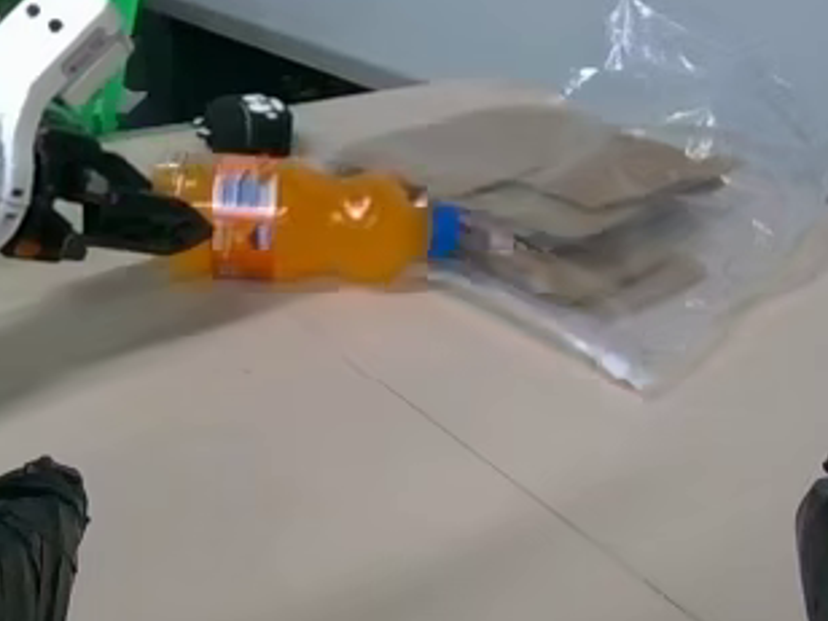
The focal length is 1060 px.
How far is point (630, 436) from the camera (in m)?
0.42
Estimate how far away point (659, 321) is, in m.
0.49
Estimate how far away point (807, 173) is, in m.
0.58
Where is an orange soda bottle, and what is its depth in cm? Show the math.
Pixel: (291, 221)
Opposite edges: (208, 215), (457, 233)
Size in pixels = sqrt((457 - 208)^2 + (233 - 215)^2) = 250 px
True size: about 12.2 cm
Distance from the camera = focal length * true size / size in pixels = 1060 * 12.2 / 250 = 51.7 cm
